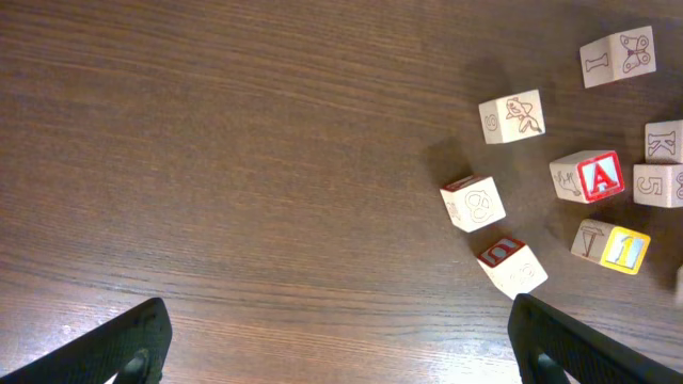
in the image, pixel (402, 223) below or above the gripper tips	Above.
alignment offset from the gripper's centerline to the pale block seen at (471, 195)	Right: 88 mm and down: 33 mm.
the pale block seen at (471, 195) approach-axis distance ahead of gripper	141 mm.
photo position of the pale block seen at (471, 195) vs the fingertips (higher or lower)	Higher.
